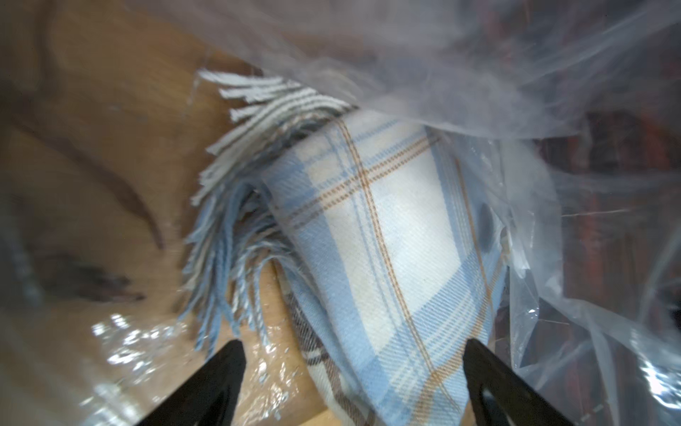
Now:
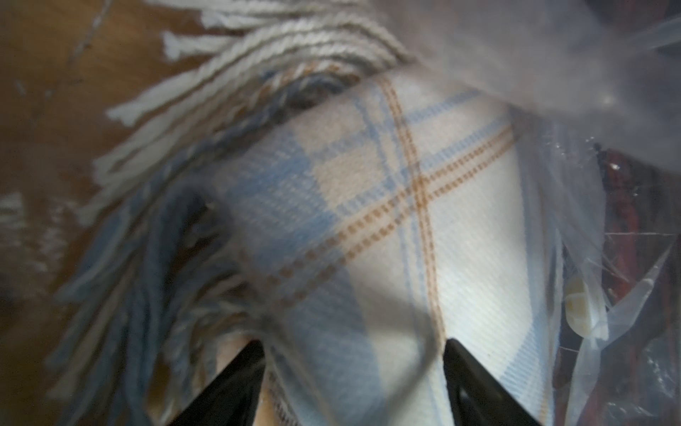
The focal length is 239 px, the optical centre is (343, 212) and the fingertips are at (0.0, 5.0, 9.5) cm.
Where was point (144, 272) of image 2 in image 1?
[223, 229]
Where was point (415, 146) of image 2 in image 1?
[358, 153]
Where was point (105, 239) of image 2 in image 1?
[204, 212]
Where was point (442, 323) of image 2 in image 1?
[387, 255]
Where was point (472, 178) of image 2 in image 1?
[397, 169]
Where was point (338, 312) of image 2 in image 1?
[320, 233]
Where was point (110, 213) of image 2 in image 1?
[206, 199]
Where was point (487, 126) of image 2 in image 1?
[406, 139]
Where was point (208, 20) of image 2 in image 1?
[249, 99]
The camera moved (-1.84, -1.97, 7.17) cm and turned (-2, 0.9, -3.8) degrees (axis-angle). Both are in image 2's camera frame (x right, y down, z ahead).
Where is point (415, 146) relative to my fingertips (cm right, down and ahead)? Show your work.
Match in image 1: (358, 153)
Lens distortion: small
With the camera's turn undone = (358, 153) rotated by (2, -0.9, 3.8) degrees = (359, 145)
Parallax in x = 359 - 415 = -56 px
Pixels from centre = 359 - 343 = 16 px
Depth = (focal length × move right - pixels from centre × move ahead) / parallax = (239 × (-1.84) - 16 × 7.17) / (-56) = (-439.76 - 114.72) / (-56) = -554.48 / (-56) = 9.9 cm
Right of the camera = (x - centre x) × depth / focal length = (415 - 343) × 9.9 / 239 = 3.0 cm
Down from the camera = (y - centre y) × depth / focal length = (146 - 212) × 9.9 / 239 = -2.7 cm
From the fingertips = (right, down, depth) - fingertips = (3.0, -2.7, 9.9) - (0.0, 5.0, 9.5) = (3.0, -7.7, 0.4) cm
Between the fingers? no
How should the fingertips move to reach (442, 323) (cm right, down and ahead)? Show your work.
Match in image 1: (387, 255)
Lens distortion: small
With the camera's turn undone = (387, 255) rotated by (2, -0.9, 3.8) degrees = (380, 249)
Parallax in y = 249 - 323 = -74 px
Pixels from centre = 249 - 212 = 37 px
Depth = (focal length × move down - pixels from centre × move ahead) / parallax = (239 × (-1.97) - 37 × 7.17) / (-74) = (-470.83 - 265.29) / (-74) = -736.12 / (-74) = 9.9 cm
Right of the camera ≈ 4.1 cm
Down from the camera ≈ 4.3 cm
From the fingertips = (right, down, depth) - fingertips = (4.1, 4.3, 9.9) - (0.0, 5.0, 9.5) = (4.1, -0.7, 0.4) cm
Between the fingers? maybe
